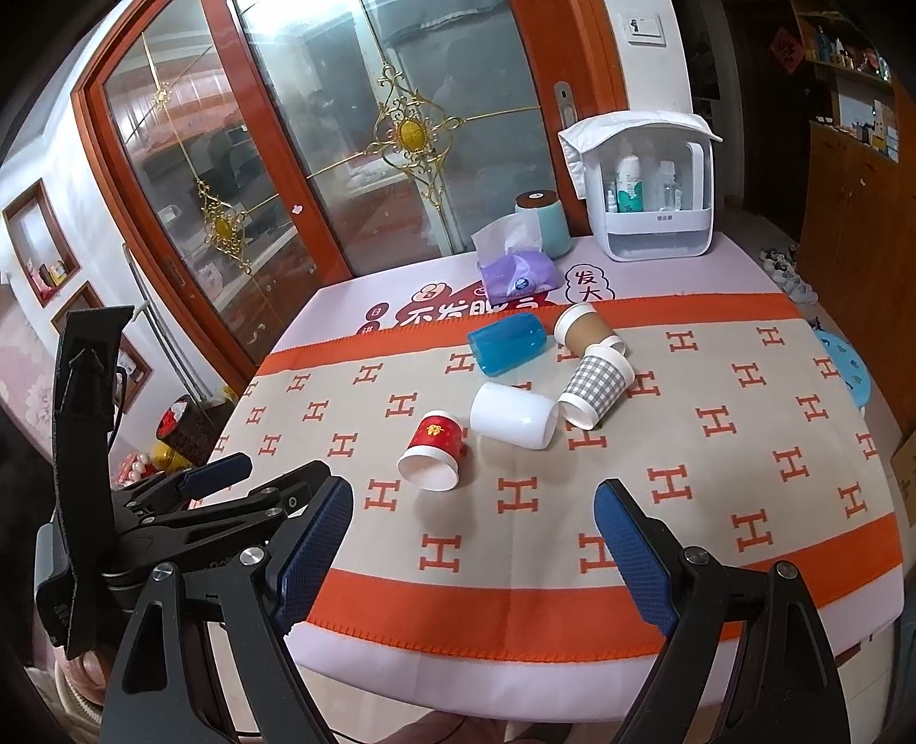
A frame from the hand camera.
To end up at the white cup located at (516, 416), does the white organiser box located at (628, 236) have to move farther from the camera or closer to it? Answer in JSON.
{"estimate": "closer"}
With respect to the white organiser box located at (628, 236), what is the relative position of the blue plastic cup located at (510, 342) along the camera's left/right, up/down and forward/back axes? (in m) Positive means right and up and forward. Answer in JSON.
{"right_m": -0.262, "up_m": -0.246, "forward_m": -0.113}
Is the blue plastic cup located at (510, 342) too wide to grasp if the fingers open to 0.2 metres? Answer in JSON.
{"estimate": false}
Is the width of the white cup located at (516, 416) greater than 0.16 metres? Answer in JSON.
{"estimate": false}
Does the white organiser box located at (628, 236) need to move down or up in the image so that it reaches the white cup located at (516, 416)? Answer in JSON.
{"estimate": "down"}
